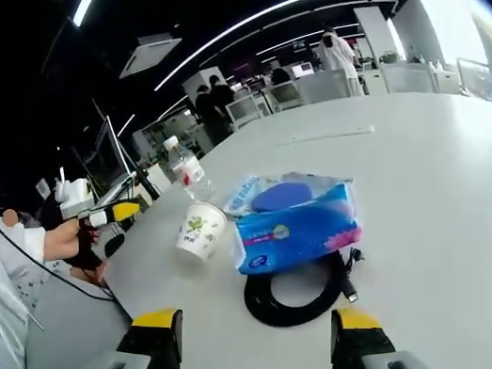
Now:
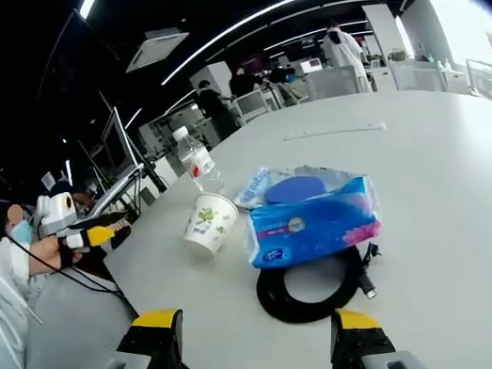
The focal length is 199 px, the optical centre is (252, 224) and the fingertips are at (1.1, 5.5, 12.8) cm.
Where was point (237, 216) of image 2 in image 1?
[226, 223]
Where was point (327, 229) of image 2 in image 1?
[311, 235]
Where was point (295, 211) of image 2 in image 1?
[280, 218]
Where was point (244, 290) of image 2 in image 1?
[232, 296]
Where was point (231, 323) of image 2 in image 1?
[221, 327]
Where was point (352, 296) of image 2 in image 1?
[335, 301]
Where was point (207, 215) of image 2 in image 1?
[197, 224]
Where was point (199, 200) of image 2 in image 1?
[190, 208]
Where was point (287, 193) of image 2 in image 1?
[274, 200]
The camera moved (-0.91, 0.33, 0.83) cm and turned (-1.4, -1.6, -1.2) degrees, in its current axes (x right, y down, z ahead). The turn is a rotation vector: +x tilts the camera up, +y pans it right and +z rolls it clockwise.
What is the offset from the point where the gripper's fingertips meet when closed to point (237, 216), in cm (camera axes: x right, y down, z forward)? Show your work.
Same point in image 1: (226, 223)
Lens distortion: small
With the camera's turn undone = (226, 223) rotated by (1.4, 1.6, 1.2) degrees = (232, 218)
Parallax in x = 232 − 237 = -5 px, too small to triangulate
Estimated depth ≈ 31.3 cm
Right of the camera = (x − centre x) × depth / focal length = (237 − 252) × 31.3 / 199 = -2.4 cm
Down from the camera = (y − centre y) × depth / focal length = (216 − 224) × 31.3 / 199 = -1.3 cm
From the fingertips = (right, down, depth) − fingertips = (-2.4, -1.3, 31.3) − (1.1, 5.5, 12.8) = (-3.5, -6.8, 18.5) cm
Between the fingers? no
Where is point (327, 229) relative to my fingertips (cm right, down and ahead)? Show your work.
Same point in image 1: (311, 235)
Lens distortion: too large to triangulate
Estimated depth ≈ 18.2 cm
Right of the camera ≈ 7.2 cm
Down from the camera ≈ 0.4 cm
From the fingertips = (right, down, depth) − fingertips = (7.2, 0.4, 18.2) − (1.1, 5.5, 12.8) = (6.1, -5.1, 5.4) cm
Between the fingers? no
